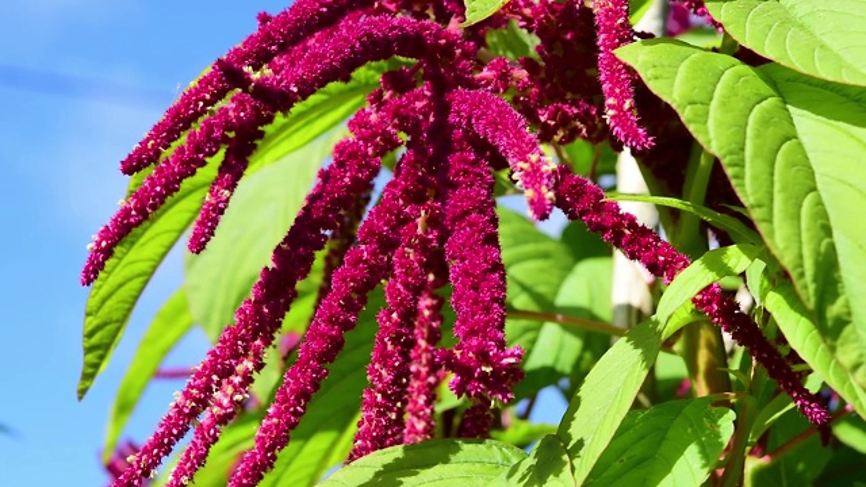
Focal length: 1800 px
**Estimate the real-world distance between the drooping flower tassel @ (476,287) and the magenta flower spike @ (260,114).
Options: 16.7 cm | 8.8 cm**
16.7 cm

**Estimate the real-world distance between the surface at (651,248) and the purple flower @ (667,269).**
1.4 cm

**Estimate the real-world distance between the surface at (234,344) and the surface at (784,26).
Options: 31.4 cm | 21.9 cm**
31.4 cm

